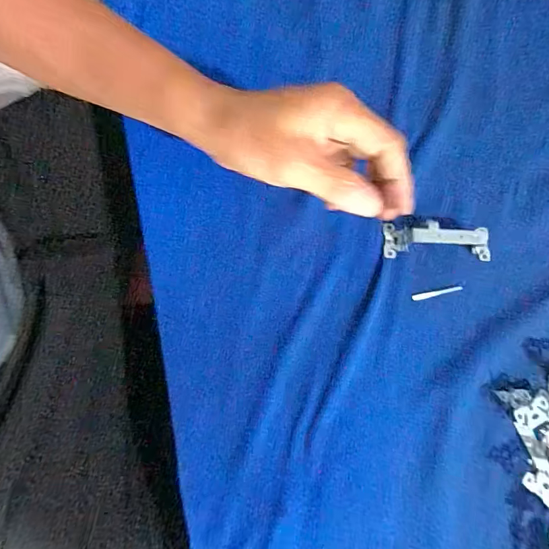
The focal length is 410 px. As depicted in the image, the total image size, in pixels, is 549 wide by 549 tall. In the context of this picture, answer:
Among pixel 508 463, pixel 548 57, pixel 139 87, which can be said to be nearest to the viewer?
pixel 139 87

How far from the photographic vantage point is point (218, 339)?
406mm

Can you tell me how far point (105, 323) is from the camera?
48.9 centimetres

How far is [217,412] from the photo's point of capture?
40.4 cm

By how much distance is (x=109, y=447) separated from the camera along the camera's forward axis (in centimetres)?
46.9

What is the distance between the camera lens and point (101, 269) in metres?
0.479

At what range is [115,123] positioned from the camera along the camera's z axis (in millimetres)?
488

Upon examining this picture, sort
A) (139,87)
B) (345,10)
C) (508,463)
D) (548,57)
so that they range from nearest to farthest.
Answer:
(139,87) → (508,463) → (548,57) → (345,10)

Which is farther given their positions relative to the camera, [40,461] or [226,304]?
[40,461]

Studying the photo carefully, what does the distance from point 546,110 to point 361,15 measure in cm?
25.4

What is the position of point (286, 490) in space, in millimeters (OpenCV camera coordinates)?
(12, 194, 395)

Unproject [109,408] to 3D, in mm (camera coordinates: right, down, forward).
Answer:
(-179, 144, 481)

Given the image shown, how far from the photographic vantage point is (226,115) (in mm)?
241

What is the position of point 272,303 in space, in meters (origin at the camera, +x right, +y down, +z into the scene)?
(-0.001, 0.027, 0.409)

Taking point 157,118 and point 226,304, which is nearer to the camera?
point 157,118

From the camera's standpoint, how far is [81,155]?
479 mm

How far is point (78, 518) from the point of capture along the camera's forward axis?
0.444 meters

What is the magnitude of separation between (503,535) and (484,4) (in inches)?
21.33

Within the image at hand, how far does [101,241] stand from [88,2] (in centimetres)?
26.1

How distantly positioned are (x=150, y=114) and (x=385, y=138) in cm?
16.0

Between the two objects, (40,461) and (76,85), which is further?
(40,461)

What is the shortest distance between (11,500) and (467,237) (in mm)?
497

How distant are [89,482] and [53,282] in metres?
0.208
